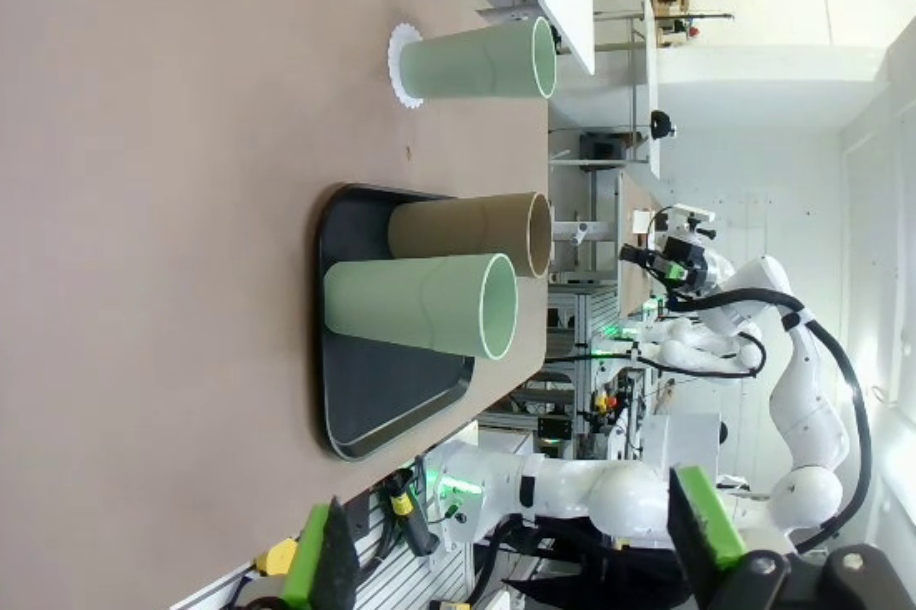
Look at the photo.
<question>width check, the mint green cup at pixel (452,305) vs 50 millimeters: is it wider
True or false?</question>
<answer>True</answer>
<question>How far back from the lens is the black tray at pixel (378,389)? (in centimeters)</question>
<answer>Approximately 60.6 centimeters.</answer>
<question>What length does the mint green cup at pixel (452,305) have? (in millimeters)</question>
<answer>Somewhere around 162 millimeters.</answer>
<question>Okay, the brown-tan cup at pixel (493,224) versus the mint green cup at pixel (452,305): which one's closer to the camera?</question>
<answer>The mint green cup, by the look of it.</answer>
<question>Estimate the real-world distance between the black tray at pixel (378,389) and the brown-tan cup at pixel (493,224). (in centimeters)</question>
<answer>approx 21.1 centimeters</answer>
